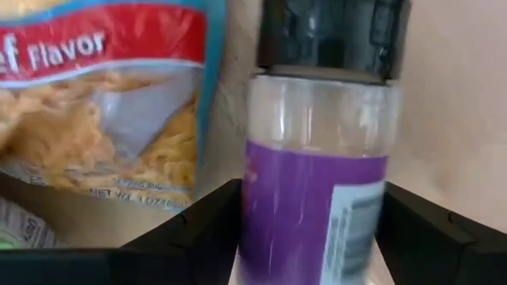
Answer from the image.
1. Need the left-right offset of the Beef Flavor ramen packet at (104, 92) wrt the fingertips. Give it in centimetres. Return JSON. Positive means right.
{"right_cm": -6.3}
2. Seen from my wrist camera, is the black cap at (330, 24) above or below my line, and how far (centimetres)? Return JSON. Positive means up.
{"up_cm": 5.8}
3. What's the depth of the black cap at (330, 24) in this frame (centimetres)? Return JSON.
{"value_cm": 6.0}
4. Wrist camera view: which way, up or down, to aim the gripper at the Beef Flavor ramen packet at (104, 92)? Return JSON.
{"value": "up"}
